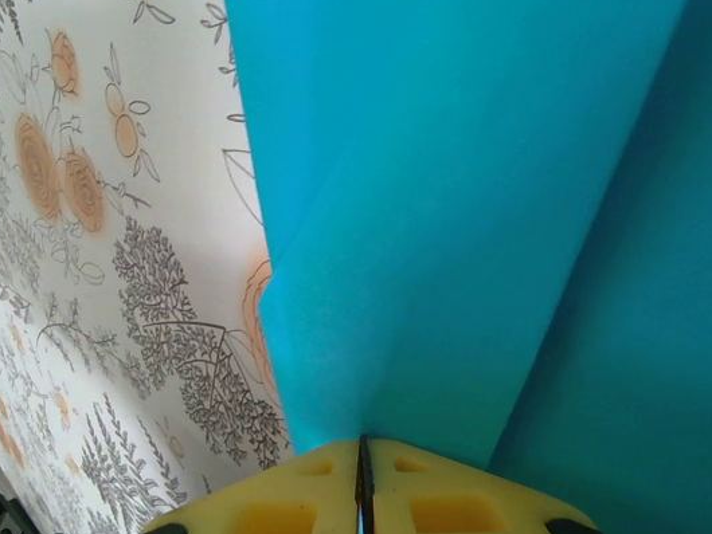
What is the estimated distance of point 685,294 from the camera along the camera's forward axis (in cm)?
5.8

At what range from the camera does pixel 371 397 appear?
0.290ft

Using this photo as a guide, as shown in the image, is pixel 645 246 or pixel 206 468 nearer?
pixel 645 246

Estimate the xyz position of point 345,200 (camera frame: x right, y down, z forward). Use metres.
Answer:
(-0.002, -0.010, 0.081)

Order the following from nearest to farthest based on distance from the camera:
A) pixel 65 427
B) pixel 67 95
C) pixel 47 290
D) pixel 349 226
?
1. pixel 349 226
2. pixel 67 95
3. pixel 47 290
4. pixel 65 427

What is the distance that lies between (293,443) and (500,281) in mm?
61

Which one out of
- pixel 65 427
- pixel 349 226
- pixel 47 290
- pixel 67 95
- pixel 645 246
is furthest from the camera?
pixel 65 427

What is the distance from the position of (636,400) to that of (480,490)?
2.3cm

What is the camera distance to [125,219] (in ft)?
0.51

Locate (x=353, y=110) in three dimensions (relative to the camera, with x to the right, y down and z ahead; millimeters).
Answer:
(0, -23, 77)

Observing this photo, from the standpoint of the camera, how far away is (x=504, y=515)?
0.06 m

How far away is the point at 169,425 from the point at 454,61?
155mm

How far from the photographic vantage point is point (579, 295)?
0.07 m

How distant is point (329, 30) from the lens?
7.7cm

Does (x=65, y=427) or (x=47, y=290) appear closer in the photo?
(x=47, y=290)

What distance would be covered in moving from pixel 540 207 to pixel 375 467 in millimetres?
44

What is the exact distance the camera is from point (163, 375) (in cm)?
16.8

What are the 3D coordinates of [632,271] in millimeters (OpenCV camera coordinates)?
(32, 1, 61)

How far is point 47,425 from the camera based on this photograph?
301mm

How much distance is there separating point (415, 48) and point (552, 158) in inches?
0.91

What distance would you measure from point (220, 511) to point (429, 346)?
3.6 centimetres

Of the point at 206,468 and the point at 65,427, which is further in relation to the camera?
the point at 65,427

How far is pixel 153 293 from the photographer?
0.514 ft
